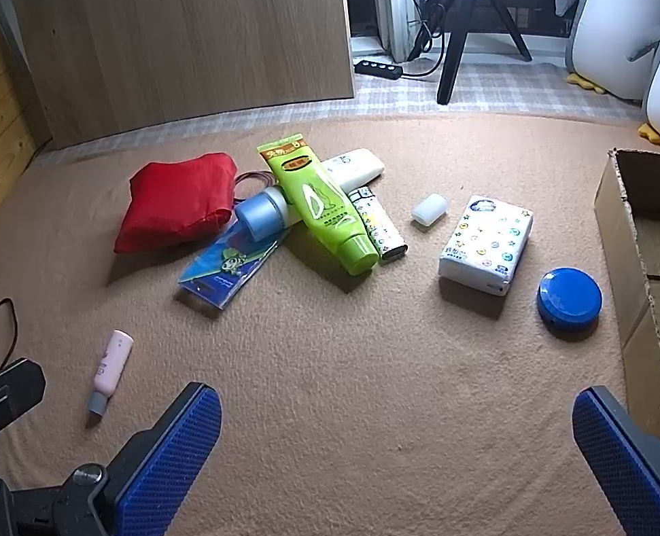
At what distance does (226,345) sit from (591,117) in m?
0.467

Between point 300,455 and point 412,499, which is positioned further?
point 300,455

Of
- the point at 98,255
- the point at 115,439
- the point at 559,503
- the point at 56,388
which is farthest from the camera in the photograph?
the point at 98,255

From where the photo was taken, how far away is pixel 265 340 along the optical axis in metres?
0.314

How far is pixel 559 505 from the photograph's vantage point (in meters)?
0.196

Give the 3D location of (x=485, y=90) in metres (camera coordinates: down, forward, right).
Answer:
(-0.228, 0.475, 0.192)

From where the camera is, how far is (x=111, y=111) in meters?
0.574

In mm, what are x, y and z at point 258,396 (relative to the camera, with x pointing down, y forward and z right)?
(90, 286, -52)

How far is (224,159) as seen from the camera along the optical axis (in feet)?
1.353

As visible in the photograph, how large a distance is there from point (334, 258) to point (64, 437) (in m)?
0.291

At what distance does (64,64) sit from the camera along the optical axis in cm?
52.3

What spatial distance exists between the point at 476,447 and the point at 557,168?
0.930 ft

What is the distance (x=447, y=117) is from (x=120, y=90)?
1.579 ft

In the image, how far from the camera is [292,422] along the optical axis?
0.270 meters

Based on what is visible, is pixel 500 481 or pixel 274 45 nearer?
pixel 500 481

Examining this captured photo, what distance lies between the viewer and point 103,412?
0.975 feet

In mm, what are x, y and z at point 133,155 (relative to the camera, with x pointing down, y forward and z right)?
(-155, 536, -284)

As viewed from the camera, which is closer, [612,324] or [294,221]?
[612,324]

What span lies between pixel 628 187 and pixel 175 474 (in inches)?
14.95

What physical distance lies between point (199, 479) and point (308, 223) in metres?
0.213

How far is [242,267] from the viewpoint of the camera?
0.353 meters

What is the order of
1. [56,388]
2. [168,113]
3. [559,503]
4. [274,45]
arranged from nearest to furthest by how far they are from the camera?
[559,503], [56,388], [274,45], [168,113]

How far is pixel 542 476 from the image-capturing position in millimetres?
210
